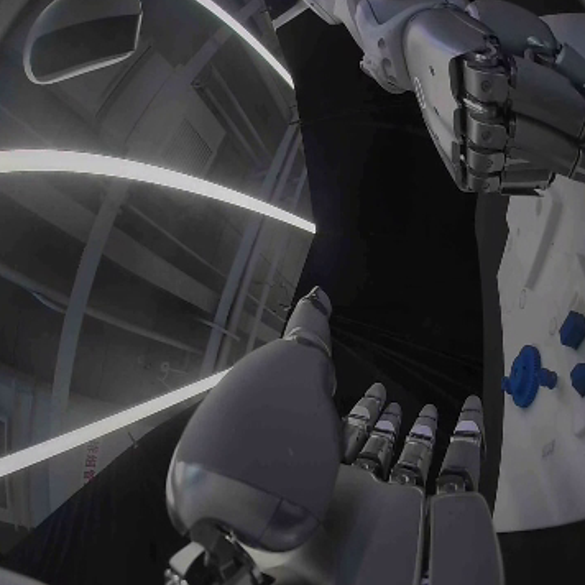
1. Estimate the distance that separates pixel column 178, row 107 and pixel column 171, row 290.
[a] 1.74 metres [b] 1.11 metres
[a] 1.74 metres
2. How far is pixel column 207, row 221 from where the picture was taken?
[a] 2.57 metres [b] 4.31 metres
[a] 2.57 metres
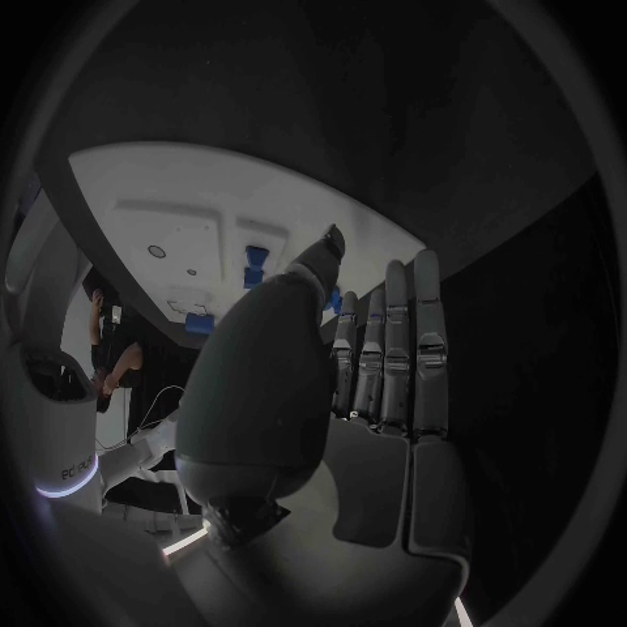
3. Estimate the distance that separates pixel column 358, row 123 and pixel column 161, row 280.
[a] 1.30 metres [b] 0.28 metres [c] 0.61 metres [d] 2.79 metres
[b] 0.28 metres
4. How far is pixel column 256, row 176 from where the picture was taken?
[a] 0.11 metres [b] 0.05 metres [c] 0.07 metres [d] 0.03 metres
[a] 0.11 metres
